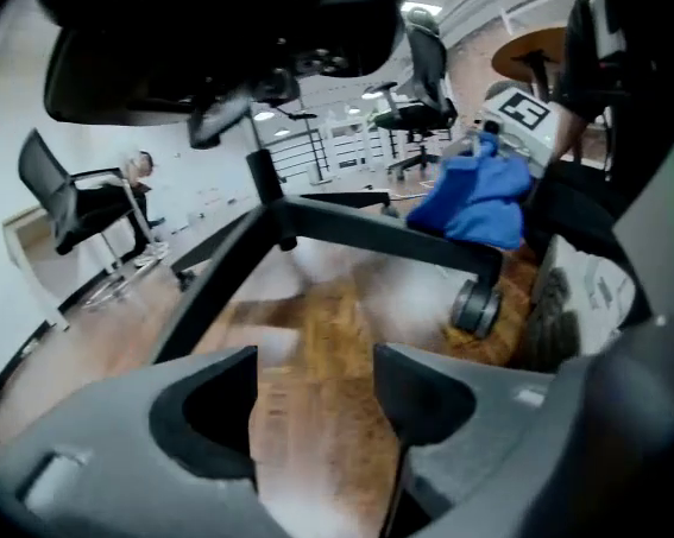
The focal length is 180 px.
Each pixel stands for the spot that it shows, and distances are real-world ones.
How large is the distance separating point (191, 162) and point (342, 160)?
2.723 metres

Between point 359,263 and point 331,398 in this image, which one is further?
point 359,263

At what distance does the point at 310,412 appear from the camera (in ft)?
0.522

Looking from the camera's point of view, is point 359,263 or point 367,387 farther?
point 359,263

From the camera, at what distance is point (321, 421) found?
15.1 cm

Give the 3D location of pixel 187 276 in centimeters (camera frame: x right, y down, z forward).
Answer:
(-40.3, 2.2, 39.5)

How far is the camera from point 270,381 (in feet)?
0.634

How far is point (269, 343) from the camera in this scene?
0.243 meters

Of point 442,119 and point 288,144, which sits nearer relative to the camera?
point 442,119

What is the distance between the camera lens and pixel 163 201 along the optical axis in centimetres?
188.1

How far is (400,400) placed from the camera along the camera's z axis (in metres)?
0.068

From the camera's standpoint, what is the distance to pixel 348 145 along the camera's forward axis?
109.87 inches

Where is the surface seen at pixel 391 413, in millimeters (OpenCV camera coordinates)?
(27, 70, 73)

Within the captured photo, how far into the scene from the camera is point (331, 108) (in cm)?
346.8

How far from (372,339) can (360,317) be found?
41 mm

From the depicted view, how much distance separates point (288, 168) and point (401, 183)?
2860mm

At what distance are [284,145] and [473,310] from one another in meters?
3.850

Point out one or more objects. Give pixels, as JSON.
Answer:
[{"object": "leg", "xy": [356, 216]}]
